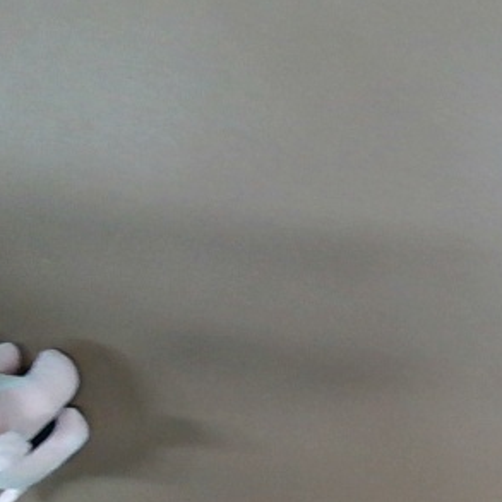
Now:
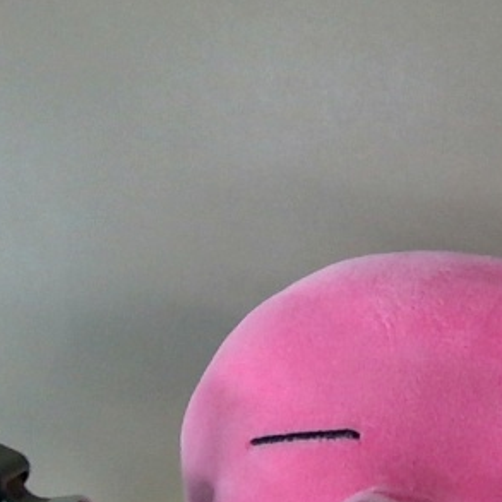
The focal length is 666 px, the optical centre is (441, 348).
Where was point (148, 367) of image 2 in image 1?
out of view
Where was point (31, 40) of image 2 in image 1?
out of view
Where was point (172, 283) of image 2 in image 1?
out of view
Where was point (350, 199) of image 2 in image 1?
out of view
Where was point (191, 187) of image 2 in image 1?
out of view
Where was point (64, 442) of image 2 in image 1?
out of view
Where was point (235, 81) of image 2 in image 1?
out of view
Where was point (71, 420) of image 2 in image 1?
out of view
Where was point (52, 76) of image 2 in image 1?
out of view
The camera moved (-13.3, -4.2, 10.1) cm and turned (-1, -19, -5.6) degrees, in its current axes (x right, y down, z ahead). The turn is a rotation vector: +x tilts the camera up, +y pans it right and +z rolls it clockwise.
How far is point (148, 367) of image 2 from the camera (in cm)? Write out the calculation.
Match in image 1: out of view, so can't triangulate
Estimated depth ≈ 68.9 cm
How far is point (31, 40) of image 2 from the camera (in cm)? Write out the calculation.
Match in image 1: out of view, so can't triangulate
Estimated depth ≈ 65.5 cm
